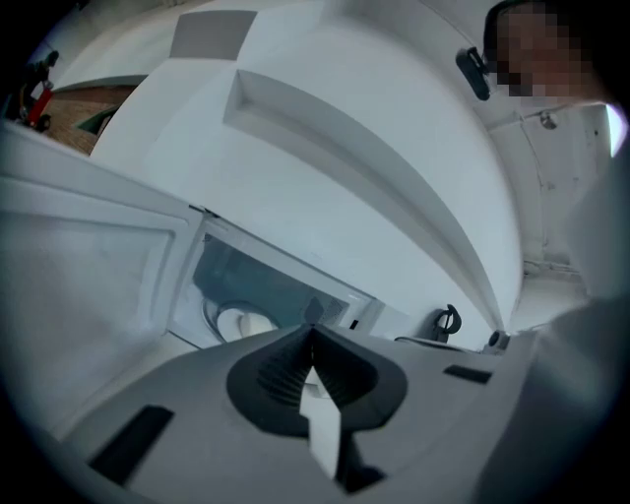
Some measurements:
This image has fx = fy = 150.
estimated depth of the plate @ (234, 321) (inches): 10.7
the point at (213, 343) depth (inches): 8.2
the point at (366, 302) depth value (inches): 10.6
